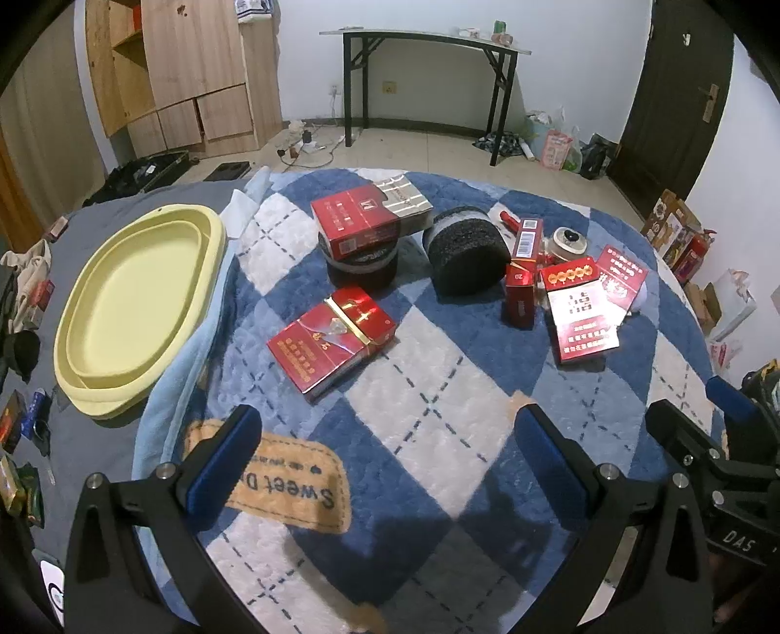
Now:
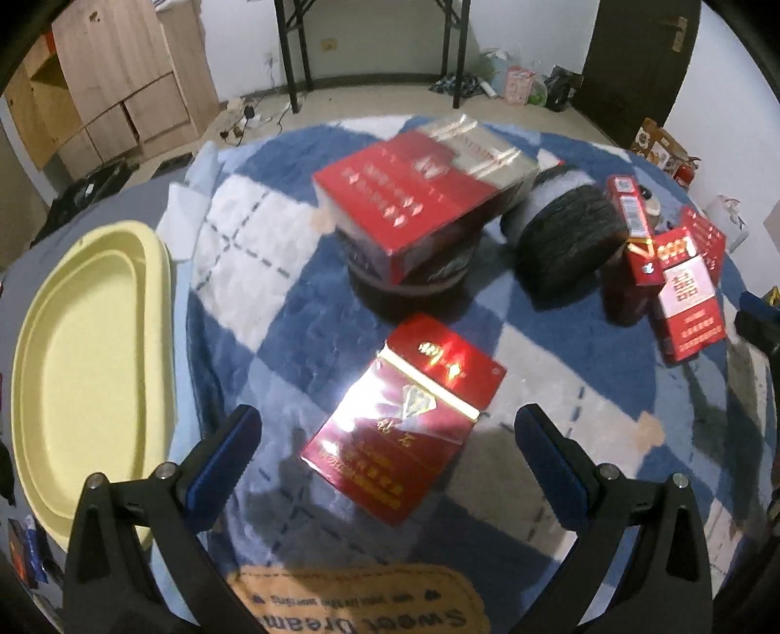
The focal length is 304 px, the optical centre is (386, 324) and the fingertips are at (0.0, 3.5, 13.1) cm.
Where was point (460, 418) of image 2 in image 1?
[358, 342]
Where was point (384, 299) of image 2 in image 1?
[337, 274]
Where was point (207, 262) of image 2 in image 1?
[248, 242]
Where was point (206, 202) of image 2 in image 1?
[256, 206]
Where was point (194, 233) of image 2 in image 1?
[244, 224]
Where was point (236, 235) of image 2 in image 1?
[270, 231]
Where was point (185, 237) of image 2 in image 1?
[237, 225]
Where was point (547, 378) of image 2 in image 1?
[434, 344]
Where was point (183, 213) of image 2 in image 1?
[239, 210]
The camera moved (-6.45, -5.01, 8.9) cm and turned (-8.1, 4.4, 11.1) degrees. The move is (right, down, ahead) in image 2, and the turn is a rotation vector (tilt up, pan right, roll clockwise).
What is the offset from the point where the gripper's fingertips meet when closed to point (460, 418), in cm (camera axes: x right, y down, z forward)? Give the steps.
In image 1: (358, 342)
Lens distortion: small
With the camera's turn undone = (358, 342) rotated by (8.1, -4.4, -11.1) degrees = (334, 307)
Shift in x = 334 - 460 = -126 px
Pixels from centre = 334 - 386 = -52 px
Depth = (focal length * move right - pixels from centre * move ahead) / shift = (304 * (-6.45) - (-52) * 8.9) / (-126) = (-1960.8 - (-462.8)) / (-126) = -1498 / (-126) = 11.9 cm
Right of the camera ≈ 3.1 cm
Down from the camera ≈ 3.9 cm
Offset = (right, down, depth) - fingertips = (3.1, 3.9, 11.9) - (0.0, 3.5, 13.1) = (3.1, 0.4, -1.2) cm
Between the fingers? maybe
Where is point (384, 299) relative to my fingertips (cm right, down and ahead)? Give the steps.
In image 1: (337, 274)
Lens distortion: small
With the camera's turn undone = (337, 274) rotated by (8.1, -4.4, -11.1) degrees = (297, 241)
Shift in x = 297 - 384 = -87 px
Pixels from centre = 297 - 386 = -89 px
Depth = (focal length * move right - pixels from centre * move ahead) / shift = (304 * (-6.45) - (-89) * 8.9) / (-87) = (-1960.8 - (-792.1)) / (-87) = -1168.7 / (-87) = 13.4 cm
Right of the camera = (x - centre x) * depth / focal length = (384 - 386) * 13.4 / 304 = -0.1 cm
Down from the camera = (y - centre y) * depth / focal length = (299 - 324) * 13.4 / 304 = -1.1 cm
Offset = (right, down, depth) - fingertips = (-0.1, -1.1, 13.4) - (0.0, 3.5, 13.1) = (-0.1, -4.6, 0.3) cm
Between the fingers? no
